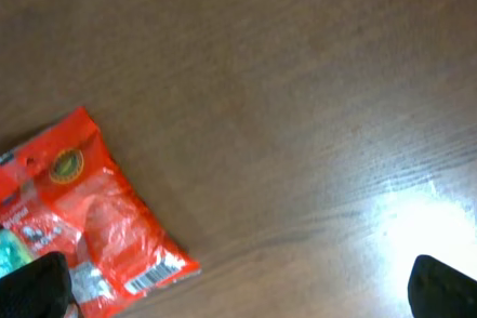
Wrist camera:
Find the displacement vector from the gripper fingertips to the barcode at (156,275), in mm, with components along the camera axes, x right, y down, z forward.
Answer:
[-66, 73, 190]
